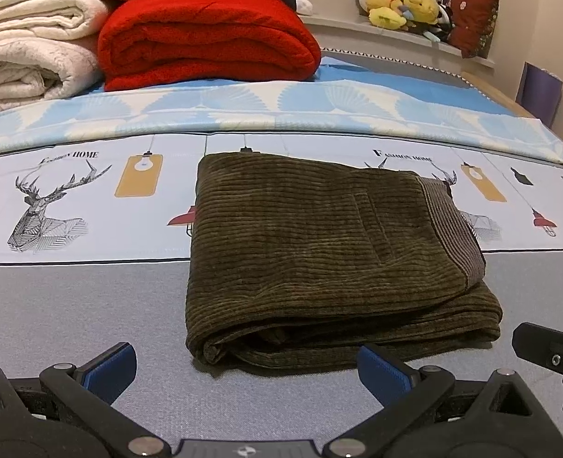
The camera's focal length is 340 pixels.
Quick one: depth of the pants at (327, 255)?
Around 0.305 metres.
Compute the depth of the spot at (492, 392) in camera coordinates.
0.073 metres.
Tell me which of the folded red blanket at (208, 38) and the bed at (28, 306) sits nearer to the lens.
It's the bed.
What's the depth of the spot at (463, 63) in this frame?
It's 1.272 metres away.
